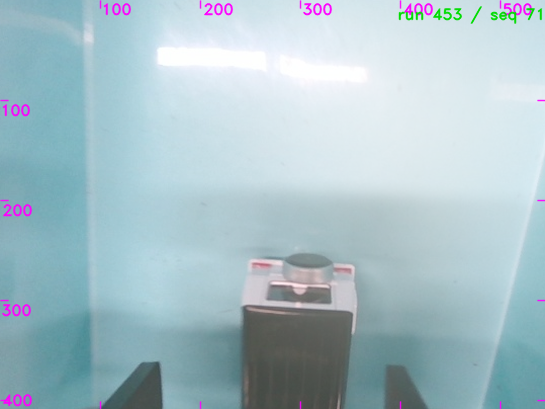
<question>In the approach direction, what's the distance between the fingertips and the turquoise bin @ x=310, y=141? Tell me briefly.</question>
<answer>The turquoise bin @ x=310, y=141: 3.3 centimeters.</answer>
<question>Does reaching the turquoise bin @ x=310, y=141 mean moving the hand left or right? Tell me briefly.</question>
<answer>Looks like right.</answer>
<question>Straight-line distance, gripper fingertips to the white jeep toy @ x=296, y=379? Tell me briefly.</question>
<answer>roughly 0.9 centimeters</answer>
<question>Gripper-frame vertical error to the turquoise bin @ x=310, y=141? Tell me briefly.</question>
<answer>Move 10.0 centimeters up.</answer>
